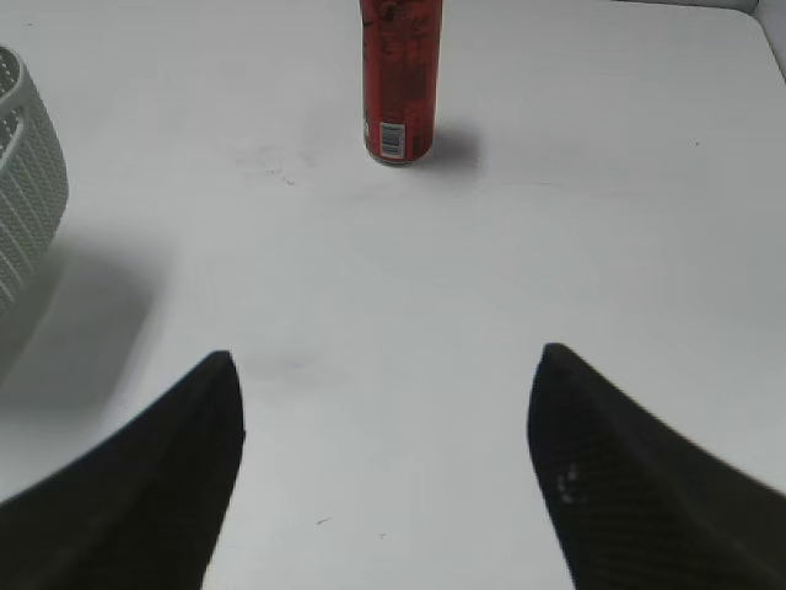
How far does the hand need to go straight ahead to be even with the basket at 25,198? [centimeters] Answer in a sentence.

The basket at 25,198 lies ahead of the gripper tips, along the gripper axis, by 20.1 centimeters.

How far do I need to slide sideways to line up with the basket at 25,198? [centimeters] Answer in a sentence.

Centering the tool tip on the basket at 25,198 calls for a sideways translation of 18.1 centimeters to the left.

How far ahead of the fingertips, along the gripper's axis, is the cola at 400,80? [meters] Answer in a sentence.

Moving straight along its axis, the tool tip reaches the level of the cola at 400,80 after 0.329 meters.

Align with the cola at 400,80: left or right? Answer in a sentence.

To reach the cola at 400,80, the hand has to go right.

